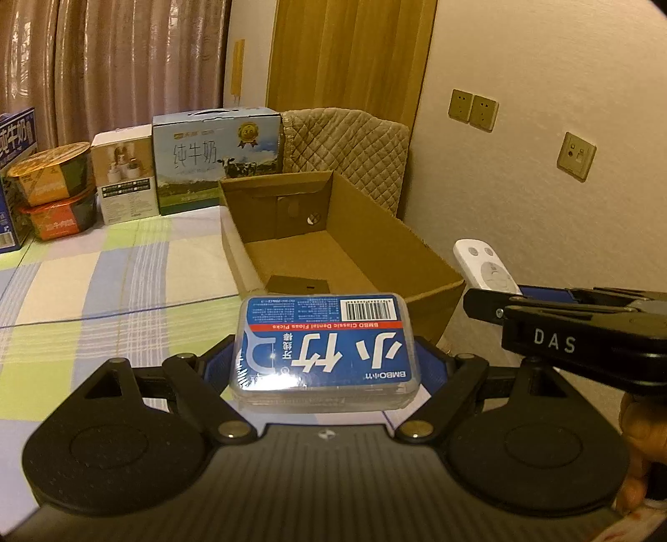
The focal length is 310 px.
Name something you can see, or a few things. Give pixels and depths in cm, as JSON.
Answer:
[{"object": "open cardboard box", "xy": [346, 250], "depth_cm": 56.2}, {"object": "remote", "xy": [485, 267], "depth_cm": 18.9}, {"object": "checked cloth", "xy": [104, 292], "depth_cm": 40.1}, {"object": "milk carton case", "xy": [216, 163], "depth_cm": 59.6}, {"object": "white product box", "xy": [125, 179], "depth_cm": 51.4}]

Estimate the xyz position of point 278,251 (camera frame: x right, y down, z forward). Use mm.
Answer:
(-83, -22, 544)

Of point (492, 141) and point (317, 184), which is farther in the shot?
point (492, 141)

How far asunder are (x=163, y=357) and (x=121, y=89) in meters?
1.411

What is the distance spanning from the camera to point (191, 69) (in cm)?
118.7

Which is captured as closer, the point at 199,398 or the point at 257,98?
the point at 199,398

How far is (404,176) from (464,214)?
0.952 ft

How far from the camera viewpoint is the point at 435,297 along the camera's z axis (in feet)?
0.999

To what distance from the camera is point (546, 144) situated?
1.806ft

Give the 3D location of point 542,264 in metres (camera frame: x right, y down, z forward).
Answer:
(0.526, 0.003, 0.624)

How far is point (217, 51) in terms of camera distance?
1148 millimetres

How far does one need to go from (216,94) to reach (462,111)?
44.54 inches

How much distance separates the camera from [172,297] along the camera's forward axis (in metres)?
0.423

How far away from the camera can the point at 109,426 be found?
50 mm

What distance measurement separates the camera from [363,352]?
0.126m

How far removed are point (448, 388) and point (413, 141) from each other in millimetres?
1019

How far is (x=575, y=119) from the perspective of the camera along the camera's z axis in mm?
461

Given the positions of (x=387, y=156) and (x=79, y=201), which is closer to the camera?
(x=79, y=201)
